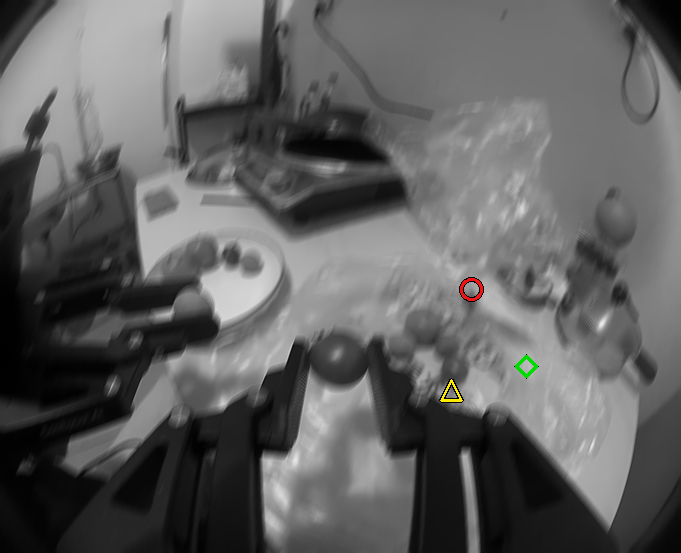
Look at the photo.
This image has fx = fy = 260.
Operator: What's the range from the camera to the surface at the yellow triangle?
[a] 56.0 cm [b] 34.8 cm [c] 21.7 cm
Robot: c
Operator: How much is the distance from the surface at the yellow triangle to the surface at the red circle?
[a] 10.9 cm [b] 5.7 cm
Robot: a
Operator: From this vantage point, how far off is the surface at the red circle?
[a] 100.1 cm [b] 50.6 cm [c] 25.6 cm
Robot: c
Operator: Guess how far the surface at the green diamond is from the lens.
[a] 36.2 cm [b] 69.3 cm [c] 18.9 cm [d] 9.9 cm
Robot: c
